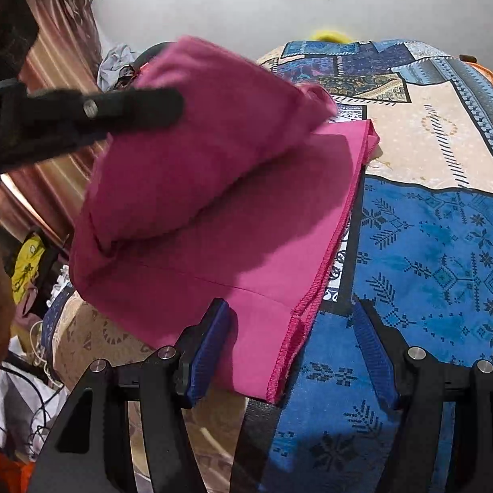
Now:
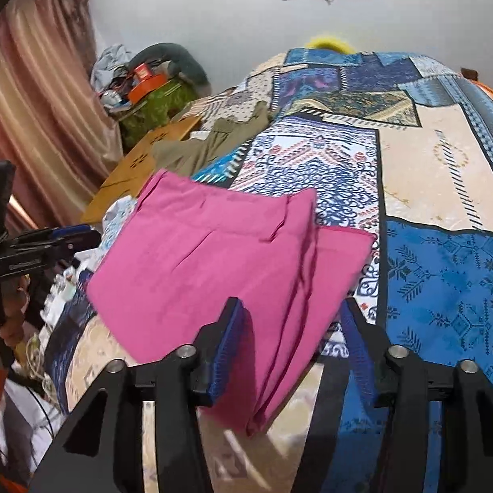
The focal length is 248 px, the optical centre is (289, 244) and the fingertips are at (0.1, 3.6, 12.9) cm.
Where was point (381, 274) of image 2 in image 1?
[353, 221]
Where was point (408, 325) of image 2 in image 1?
[380, 271]
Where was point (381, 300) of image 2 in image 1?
[351, 245]
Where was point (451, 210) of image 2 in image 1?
[436, 173]
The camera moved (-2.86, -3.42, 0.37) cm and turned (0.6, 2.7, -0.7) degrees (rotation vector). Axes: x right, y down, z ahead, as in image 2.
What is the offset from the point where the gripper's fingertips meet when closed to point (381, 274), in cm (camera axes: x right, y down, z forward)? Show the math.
Match in image 1: (353, 221)
Lens distortion: small
Corrected for the turn = (353, 221) rotated by (-0.6, -2.7, 0.7) degrees = (341, 225)
Shift in y = 225 - 274 = -49 px
Pixels from centre = 225 - 244 = -19 px
Depth = (focal length × move down - pixels from centre × move ahead) / shift = (248 × (-3.42) - (-19) × 0.37) / (-49) = (-848.16 - (-7.03)) / (-49) = -841.13 / (-49) = 17.2 cm
Right of the camera ≈ 6.7 cm
Down from the camera ≈ 2.2 cm
From the fingertips = (right, down, depth) - fingertips = (6.7, 2.2, 17.2) - (0.1, 3.6, 12.9) = (6.6, -1.4, 4.3) cm
Between the fingers? no
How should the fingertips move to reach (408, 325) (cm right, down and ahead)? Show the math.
Match in image 1: (380, 271)
Lens distortion: too large to triangulate
Depth ≈ 14.2 cm
Right of the camera ≈ 7.7 cm
Down from the camera ≈ 5.3 cm
From the fingertips = (right, down, depth) - fingertips = (7.7, 5.3, 14.2) - (0.1, 3.6, 12.9) = (7.6, 1.7, 1.3) cm
Between the fingers? no
